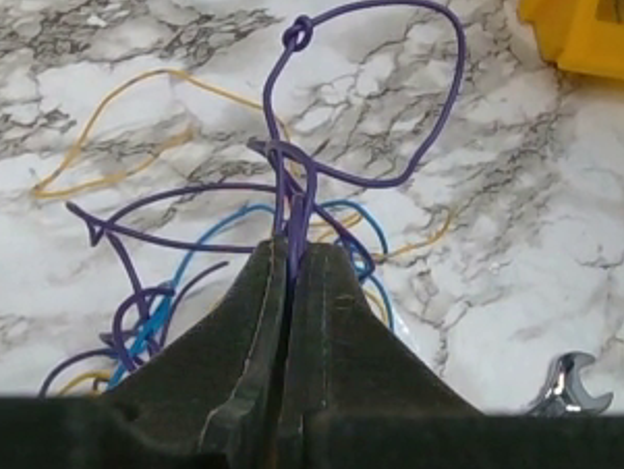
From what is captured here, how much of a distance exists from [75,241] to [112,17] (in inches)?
4.58

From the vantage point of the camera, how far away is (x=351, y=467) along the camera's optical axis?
0.032 meters

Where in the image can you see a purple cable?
[376,63]

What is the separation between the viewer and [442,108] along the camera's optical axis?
1.356ft

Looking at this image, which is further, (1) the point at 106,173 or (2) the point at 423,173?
(2) the point at 423,173

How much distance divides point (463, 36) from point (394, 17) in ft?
0.134

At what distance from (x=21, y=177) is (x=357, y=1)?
0.204m

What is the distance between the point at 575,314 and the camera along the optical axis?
1.248 ft

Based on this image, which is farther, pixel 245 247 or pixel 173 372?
pixel 245 247

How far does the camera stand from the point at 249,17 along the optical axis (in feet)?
1.309

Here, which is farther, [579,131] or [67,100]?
[579,131]

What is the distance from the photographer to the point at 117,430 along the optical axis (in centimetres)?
4.1

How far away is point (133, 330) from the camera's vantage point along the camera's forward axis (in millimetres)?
308

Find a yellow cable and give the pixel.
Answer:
[96,117]

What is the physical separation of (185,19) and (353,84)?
0.088 m

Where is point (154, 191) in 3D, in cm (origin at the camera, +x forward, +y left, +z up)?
(33.8, 6.5, 1.8)

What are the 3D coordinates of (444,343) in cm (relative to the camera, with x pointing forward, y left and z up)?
(35.0, -5.7, -4.6)

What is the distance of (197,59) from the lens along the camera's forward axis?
377 millimetres

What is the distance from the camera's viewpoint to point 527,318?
1.214ft
